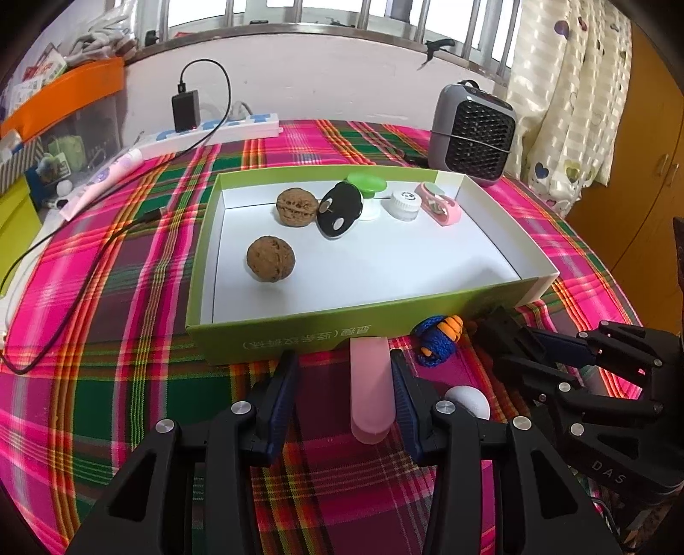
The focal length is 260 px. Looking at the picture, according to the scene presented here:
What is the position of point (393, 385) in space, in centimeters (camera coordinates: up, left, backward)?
(-4.1, -2.2, -10.6)

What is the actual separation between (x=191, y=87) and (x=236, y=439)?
60.3 centimetres

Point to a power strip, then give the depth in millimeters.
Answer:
(222, 128), 311 millimeters

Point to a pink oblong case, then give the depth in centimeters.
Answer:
[369, 384], 11.5 centimeters

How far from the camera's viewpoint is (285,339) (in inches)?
4.49

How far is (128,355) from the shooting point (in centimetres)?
11.2

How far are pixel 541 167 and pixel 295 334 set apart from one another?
0.821 m

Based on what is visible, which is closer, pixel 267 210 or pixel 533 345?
pixel 533 345

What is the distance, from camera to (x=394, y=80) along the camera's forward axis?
0.445m

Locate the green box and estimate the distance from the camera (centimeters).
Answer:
[299,337], 11.6 centimeters

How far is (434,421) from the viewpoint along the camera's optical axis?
7.3 centimetres

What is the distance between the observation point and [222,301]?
0.143 metres

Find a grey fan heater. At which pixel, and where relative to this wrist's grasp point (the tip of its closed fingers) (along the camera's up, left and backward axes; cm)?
[473,135], offset (22.1, -16.0, -11.9)

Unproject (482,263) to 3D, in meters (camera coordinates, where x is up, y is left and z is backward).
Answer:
(0.022, -0.118, -0.196)

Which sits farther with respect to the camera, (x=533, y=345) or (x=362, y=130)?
(x=362, y=130)

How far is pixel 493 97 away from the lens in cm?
22.1

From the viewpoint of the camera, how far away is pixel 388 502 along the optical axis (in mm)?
86

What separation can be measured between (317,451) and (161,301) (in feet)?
0.421

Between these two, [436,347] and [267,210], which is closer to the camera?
[436,347]

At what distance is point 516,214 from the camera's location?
0.913 feet

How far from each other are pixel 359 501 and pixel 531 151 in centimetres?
86.9
